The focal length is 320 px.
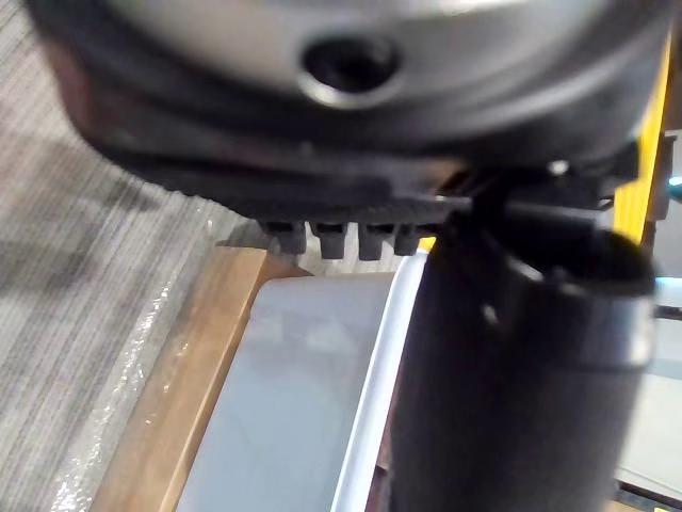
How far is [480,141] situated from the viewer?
0.162 feet

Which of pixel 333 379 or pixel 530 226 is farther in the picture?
pixel 333 379

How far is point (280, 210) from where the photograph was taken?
76 millimetres

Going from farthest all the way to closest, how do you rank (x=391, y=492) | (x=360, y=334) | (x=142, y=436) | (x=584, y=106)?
1. (x=142, y=436)
2. (x=360, y=334)
3. (x=391, y=492)
4. (x=584, y=106)

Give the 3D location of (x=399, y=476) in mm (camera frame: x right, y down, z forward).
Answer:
(9, 42, 67)

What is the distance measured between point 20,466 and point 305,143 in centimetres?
79.6

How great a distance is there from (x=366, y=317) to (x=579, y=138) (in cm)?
33.4

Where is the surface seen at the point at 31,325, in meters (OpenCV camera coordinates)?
(-0.527, 0.084, 0.514)

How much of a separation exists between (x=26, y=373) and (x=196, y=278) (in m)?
0.307

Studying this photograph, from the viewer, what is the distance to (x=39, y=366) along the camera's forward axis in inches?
20.74

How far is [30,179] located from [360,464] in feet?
2.122

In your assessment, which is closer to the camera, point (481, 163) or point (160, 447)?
point (481, 163)

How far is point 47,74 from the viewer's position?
49.8cm

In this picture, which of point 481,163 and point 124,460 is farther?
point 124,460

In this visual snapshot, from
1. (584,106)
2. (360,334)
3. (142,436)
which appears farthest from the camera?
(142,436)

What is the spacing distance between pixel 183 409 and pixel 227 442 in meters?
0.141

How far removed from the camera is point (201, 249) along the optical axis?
722 mm

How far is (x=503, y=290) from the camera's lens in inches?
1.88

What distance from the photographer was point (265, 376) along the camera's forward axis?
0.479m

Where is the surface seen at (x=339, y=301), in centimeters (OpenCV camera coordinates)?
(-2.1, 3.6, 42.0)

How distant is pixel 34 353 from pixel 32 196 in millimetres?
255

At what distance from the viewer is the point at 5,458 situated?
1.633 ft

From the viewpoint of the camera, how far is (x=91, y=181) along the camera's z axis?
0.558m
